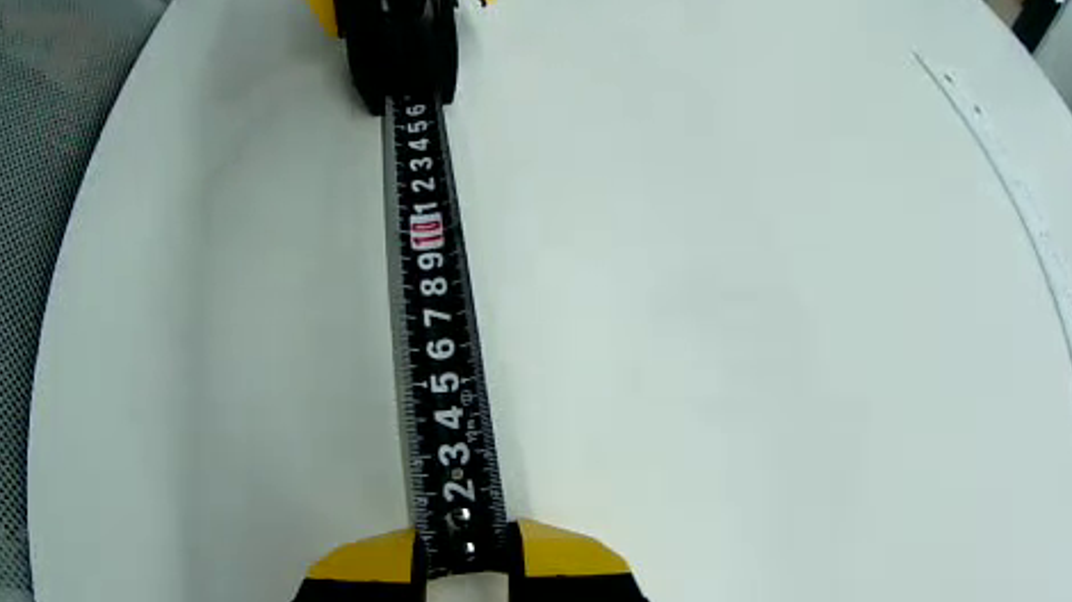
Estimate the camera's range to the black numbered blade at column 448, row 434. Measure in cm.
Maybe 12.5 centimeters.

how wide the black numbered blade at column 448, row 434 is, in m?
Somewhere near 0.024 meters.

